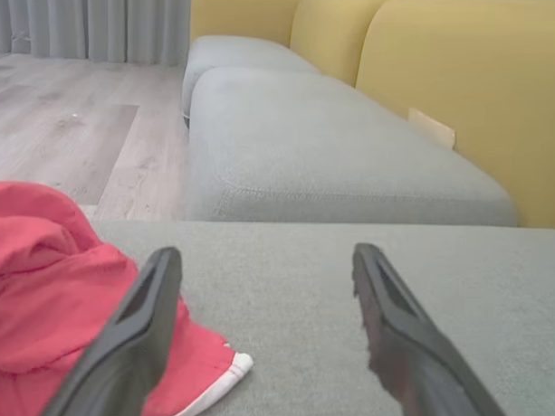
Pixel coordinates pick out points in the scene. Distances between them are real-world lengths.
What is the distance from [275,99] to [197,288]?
32.95 inches

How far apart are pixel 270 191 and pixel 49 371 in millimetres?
500

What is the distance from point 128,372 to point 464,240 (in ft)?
1.628

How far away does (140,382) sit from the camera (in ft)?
0.249

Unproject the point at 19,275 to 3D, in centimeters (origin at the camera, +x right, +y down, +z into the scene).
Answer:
(-14.1, 3.7, 23.4)

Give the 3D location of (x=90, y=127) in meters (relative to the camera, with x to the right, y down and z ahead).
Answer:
(-0.815, -0.351, 1.916)

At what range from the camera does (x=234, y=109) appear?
1017 millimetres

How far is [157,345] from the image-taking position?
81 mm

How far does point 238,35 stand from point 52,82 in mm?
1158

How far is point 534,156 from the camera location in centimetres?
81.7

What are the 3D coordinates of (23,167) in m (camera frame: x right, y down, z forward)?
(-0.849, -0.135, 1.452)

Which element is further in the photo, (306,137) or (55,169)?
(55,169)

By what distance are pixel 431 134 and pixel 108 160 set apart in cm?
109.6

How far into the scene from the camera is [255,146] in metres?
0.797

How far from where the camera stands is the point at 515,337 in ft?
1.124

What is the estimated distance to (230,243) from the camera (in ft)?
1.451

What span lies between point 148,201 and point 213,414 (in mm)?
1138

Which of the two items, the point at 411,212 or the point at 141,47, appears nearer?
the point at 411,212

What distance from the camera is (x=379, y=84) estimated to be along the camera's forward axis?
1500 mm

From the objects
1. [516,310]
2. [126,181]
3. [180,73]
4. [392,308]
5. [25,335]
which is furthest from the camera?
[180,73]

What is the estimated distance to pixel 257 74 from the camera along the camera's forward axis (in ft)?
4.667

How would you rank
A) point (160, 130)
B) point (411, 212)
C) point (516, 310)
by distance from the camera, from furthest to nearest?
point (160, 130) > point (411, 212) > point (516, 310)

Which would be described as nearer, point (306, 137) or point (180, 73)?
point (306, 137)
